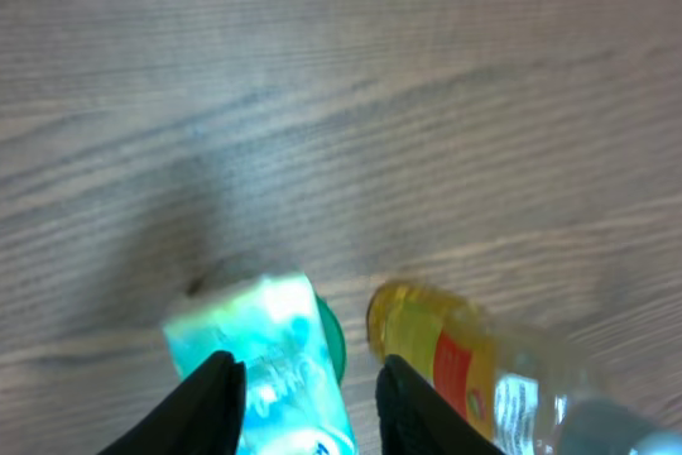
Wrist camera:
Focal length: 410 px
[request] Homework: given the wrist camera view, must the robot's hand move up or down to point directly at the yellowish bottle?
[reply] down
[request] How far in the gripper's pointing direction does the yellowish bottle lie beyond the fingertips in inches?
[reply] about 1.6 in
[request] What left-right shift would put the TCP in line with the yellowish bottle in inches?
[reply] right: 3.0 in
